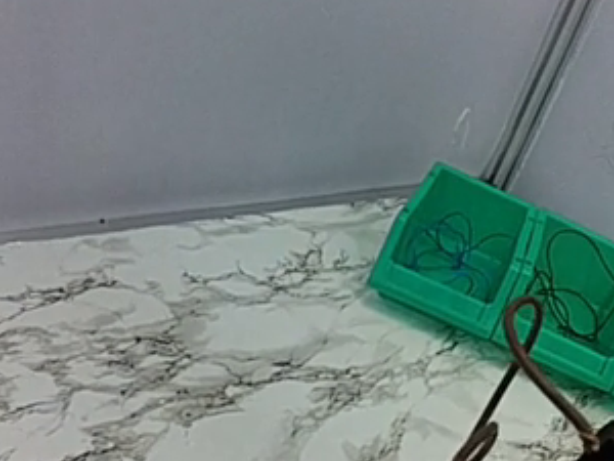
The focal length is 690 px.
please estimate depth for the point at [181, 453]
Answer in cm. 45.0 cm.
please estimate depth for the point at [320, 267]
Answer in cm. 65.9 cm.
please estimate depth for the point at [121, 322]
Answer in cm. 53.5 cm.
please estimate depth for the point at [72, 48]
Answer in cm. 53.0 cm.
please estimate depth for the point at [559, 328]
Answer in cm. 66.2 cm.
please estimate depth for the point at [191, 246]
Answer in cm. 63.4 cm.
